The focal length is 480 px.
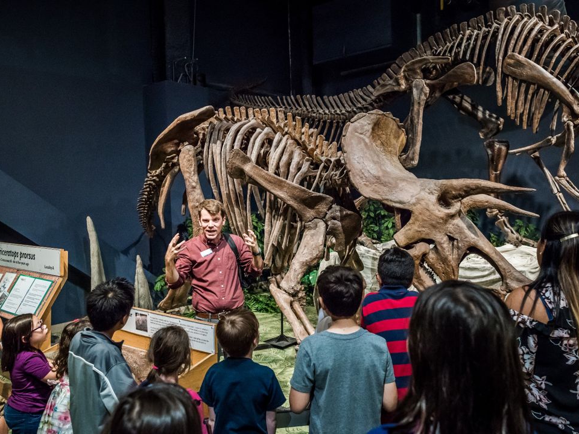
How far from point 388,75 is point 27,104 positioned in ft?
17.6

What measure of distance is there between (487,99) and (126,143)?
21.3ft

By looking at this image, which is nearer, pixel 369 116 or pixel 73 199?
pixel 369 116

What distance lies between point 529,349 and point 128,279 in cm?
747

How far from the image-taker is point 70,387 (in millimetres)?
2280

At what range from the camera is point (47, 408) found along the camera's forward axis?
249cm

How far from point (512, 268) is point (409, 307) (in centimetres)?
61

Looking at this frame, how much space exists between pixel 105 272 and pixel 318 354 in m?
6.94

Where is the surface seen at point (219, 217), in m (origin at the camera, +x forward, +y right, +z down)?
(4.20, -0.61, 0.01)

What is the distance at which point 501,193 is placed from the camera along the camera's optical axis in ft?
9.19

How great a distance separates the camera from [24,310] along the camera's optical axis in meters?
4.78

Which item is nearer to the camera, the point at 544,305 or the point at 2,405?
the point at 544,305

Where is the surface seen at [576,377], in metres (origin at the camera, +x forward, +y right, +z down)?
(1.76, 1.07, 0.60)

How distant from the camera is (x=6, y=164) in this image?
23.5 ft

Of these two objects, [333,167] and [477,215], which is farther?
[477,215]

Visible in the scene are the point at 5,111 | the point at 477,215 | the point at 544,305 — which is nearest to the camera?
the point at 544,305

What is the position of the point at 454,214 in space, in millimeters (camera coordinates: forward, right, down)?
(2936, 1017, -17)

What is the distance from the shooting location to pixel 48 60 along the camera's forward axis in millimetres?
7626

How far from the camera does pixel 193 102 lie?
8.62 m

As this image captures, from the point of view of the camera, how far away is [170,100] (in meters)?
8.38

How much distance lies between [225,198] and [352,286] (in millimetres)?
3247

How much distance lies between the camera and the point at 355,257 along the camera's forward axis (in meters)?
4.84

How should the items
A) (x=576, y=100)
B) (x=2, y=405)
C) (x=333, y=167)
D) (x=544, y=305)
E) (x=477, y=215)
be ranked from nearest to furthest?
(x=544, y=305)
(x=2, y=405)
(x=333, y=167)
(x=576, y=100)
(x=477, y=215)
